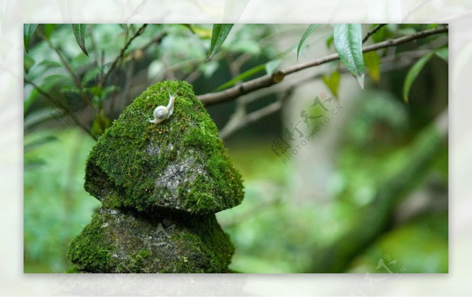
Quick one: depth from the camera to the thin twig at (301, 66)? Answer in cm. 68.0 centimetres.
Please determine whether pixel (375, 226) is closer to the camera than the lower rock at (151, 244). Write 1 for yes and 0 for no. 0
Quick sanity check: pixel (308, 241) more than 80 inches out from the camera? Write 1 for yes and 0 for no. 0
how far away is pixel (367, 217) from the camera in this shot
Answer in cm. 95.5 centimetres.
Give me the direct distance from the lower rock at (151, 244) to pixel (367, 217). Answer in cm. 45.1 centimetres.
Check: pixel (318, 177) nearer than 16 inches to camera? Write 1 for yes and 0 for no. 0
